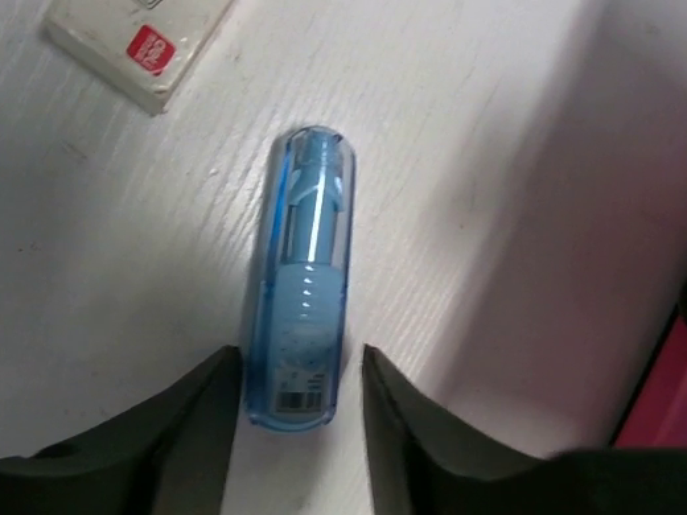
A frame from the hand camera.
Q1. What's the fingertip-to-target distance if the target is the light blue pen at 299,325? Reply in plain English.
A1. The distance from the fingertips to the light blue pen at 299,325 is 13 mm.

